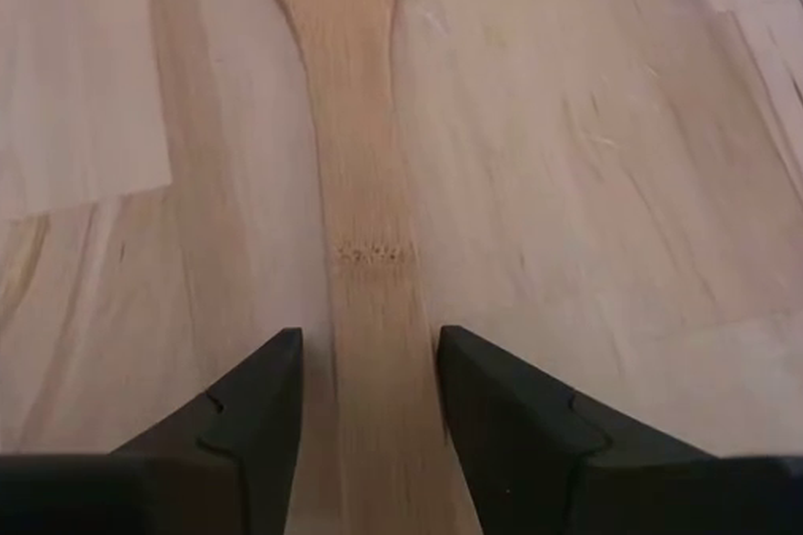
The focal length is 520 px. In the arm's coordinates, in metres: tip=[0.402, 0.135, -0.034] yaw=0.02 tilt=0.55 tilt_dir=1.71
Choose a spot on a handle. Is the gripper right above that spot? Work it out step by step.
Handle: at (367, 257)
Where the gripper would land: (380, 347)
Offset right in the image ≈ -0.003 m
Offset up in the image ≈ 0.019 m
Image right, in the arm's axes = (cos(yaw), sin(yaw)) = (cos(0.02), sin(0.02)) = (1.000, 0.020)
Image up, in the arm's axes = (-sin(yaw), cos(yaw)) = (-0.020, 1.000)
Move = offset right · image right + offset up · image up = -0.003 · (1.000, 0.020) + 0.019 · (-0.020, 1.000) = (-0.003, 0.019) m
Target = tip + move = (0.402, 0.135) + (-0.003, 0.019) = (0.399, 0.154) m
Distance to move = √((-0.003)² + 0.019²) = 0.019 m
Lined up (within 0.02 m)? 0.019 < 0.02, so yes
